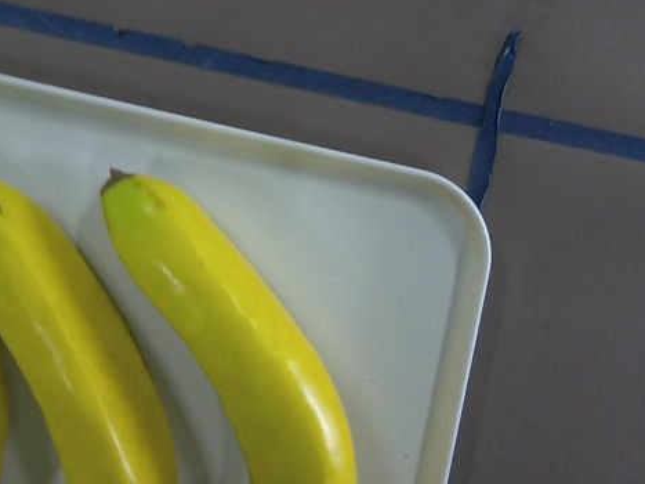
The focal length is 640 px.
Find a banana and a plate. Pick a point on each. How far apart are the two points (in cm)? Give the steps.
Banana: pixel (275, 387), depth: about 22.2 cm
Plate: pixel (373, 249), depth: about 27.2 cm
Offset across the image: about 5.5 cm
Depth offset = 27.2 - 22.2 = 5.0 cm
Distance = sqrt(offset across the image^2 + depth offset^2) = sqrt(5.5^2 + 5.0^2) = 7.4 cm
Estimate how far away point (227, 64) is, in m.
0.279
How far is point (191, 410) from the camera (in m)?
0.269
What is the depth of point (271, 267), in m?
0.272
